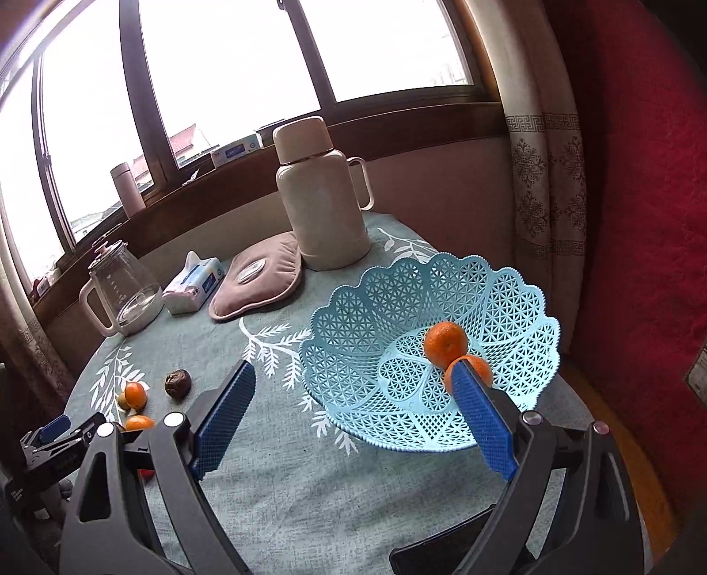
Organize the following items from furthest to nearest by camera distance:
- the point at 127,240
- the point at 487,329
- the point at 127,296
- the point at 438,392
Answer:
the point at 127,240
the point at 127,296
the point at 487,329
the point at 438,392

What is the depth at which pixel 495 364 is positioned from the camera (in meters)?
0.21

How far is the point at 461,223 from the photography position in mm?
764

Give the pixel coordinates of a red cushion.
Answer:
[640,177]

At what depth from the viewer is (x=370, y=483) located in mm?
162

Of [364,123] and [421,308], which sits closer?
[421,308]

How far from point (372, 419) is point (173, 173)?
0.85 m

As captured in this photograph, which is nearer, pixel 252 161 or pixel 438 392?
pixel 438 392

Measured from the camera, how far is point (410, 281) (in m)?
0.30

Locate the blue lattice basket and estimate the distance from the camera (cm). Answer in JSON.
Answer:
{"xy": [353, 319], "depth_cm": 28.0}

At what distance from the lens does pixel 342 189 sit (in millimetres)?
397

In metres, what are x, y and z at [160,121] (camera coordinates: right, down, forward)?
(-0.577, -0.513, 0.551)

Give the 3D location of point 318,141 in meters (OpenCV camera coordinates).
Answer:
(-0.047, -0.222, 0.360)

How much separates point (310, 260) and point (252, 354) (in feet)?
0.64

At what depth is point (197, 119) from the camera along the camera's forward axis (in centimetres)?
59.6

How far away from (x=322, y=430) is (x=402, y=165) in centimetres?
64.5

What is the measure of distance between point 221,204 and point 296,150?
0.34 m

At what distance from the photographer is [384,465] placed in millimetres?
173

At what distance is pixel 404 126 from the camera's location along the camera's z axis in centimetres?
59.7
